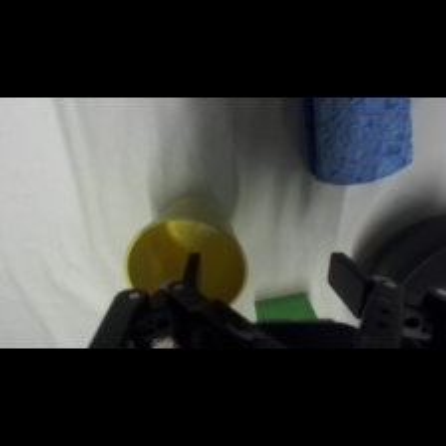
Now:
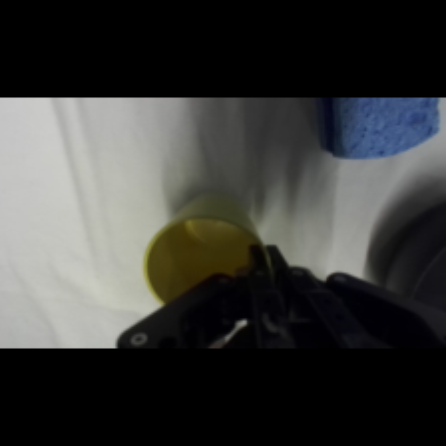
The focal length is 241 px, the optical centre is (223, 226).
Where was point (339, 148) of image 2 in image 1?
[320, 173]
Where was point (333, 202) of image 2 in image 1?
[317, 218]
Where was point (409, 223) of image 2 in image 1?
[388, 240]
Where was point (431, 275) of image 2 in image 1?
[408, 289]
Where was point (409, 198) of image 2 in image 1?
[388, 216]
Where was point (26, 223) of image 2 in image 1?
[23, 231]
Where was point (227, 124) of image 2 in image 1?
[217, 144]
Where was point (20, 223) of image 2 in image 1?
[17, 231]
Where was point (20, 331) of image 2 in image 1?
[17, 331]
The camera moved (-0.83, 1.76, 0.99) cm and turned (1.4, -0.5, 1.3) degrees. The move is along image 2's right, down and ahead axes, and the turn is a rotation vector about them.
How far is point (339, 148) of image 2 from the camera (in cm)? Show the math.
In image 1: (320, 173)
Lens distortion: small
Corrected for the turn = (320, 173) rotated by (-1.4, 0.5, -1.3) degrees = (321, 177)
Disparity in y = 177 - 148 = 29 px
Pixels from centre = 177 - 226 = -49 px
Depth = (focal length * move down - pixels from centre * move ahead) / disparity = (241 * 1.76 - (-49) * 0.99) / 29 = (424.16 - (-48.51)) / 29 = 472.67 / 29 = 16.3 cm
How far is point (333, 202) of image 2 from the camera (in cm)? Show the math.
In image 1: (317, 218)
Lens distortion: small
Corrected for the turn = (317, 218) rotated by (-1.4, 0.5, -1.3) degrees = (319, 222)
Disparity in y = 222 - 202 = 20 px
Pixels from centre = 222 - 226 = -4 px
Depth = (focal length * move down - pixels from centre * move ahead) / disparity = (241 * 1.76 - (-4) * 0.99) / 20 = (424.16 - (-3.96)) / 20 = 428.12 / 20 = 21.4 cm
